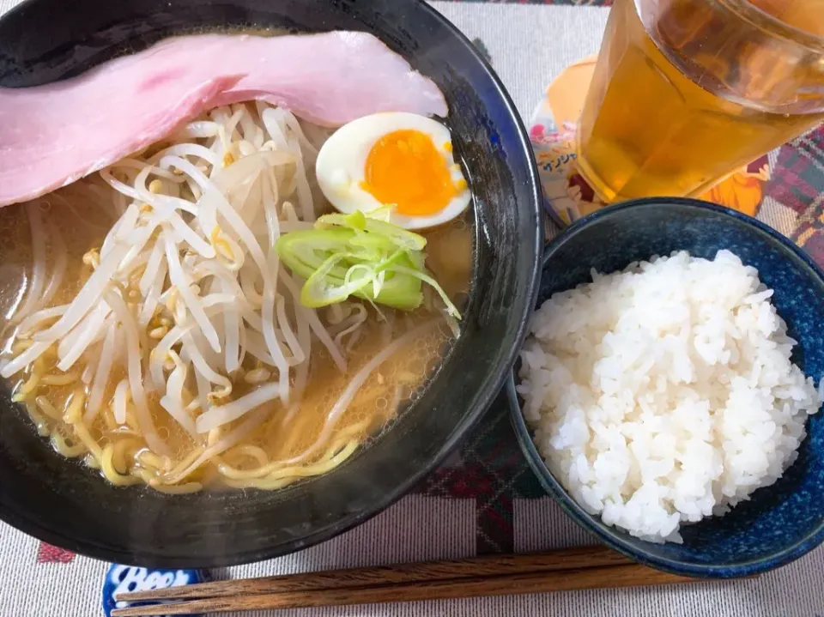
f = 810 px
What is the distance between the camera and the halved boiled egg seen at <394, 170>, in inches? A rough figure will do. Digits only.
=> 12
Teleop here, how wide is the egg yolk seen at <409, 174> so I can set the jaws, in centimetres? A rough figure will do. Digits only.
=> 3
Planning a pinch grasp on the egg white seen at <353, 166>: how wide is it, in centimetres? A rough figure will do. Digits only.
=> 4
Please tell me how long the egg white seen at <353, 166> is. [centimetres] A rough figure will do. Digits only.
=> 5
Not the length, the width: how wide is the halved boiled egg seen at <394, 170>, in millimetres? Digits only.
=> 41
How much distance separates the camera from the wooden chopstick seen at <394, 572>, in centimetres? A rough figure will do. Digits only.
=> 28
